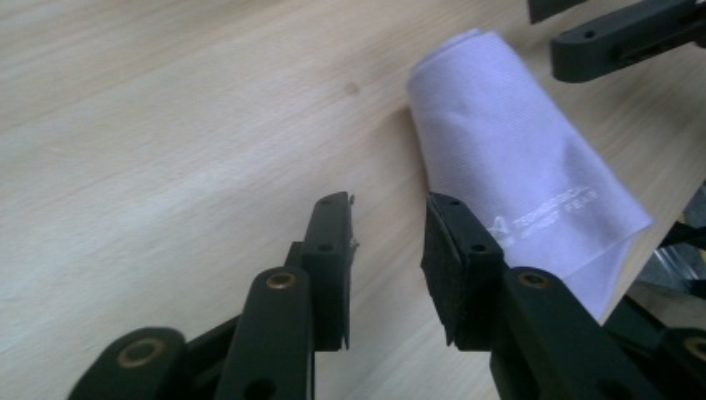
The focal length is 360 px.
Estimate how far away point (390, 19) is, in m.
0.161
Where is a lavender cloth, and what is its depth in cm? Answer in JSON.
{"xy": [510, 160], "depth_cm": 12.2}
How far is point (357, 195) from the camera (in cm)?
14.1
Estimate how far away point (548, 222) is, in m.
0.115
